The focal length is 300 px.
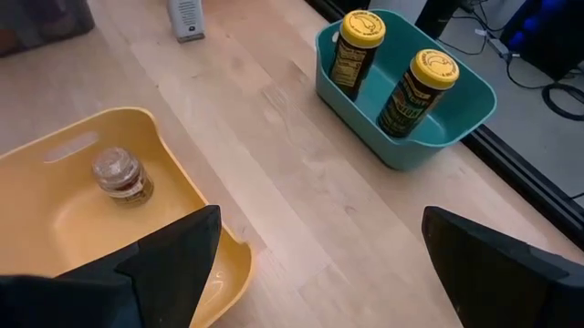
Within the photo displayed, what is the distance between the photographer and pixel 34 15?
0.36 m

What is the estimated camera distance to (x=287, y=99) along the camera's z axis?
15.90 inches

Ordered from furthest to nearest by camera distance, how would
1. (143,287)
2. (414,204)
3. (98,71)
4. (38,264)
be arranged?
(98,71) > (414,204) > (38,264) > (143,287)

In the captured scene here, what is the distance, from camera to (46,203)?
10.73 inches

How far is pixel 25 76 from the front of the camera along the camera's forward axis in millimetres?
367

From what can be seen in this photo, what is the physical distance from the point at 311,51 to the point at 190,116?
8.43 inches

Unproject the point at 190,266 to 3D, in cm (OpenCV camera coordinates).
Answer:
(-2.9, 2.8, 8.3)

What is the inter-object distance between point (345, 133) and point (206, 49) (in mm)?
237

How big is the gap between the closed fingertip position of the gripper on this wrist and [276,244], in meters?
0.21

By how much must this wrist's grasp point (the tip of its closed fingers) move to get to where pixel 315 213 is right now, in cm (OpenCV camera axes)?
(1.3, 3.5, 21.8)

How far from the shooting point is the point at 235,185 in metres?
0.33

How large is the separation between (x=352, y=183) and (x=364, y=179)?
17mm

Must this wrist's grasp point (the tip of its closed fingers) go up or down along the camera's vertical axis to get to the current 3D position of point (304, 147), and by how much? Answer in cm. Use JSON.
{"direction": "up", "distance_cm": 4.1}

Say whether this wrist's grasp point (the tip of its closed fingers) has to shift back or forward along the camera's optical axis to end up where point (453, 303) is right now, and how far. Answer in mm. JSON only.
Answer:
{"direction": "back", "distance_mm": 20}

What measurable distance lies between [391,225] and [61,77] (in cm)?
44.5

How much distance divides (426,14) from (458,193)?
1389 mm

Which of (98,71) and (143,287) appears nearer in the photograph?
(143,287)

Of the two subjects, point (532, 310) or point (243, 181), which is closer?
point (532, 310)

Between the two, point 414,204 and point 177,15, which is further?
point 177,15

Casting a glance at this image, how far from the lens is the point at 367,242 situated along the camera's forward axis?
0.32m

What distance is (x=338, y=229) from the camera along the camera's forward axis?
1.054 feet

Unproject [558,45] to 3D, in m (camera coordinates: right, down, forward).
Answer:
(1.631, -0.742, 1.811)

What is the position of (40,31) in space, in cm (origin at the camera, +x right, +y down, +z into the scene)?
(-32.8, -17.3, 38.0)

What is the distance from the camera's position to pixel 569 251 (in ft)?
1.13

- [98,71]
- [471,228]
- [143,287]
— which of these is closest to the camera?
[143,287]

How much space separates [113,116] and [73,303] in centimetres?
26.6

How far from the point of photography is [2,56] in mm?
375
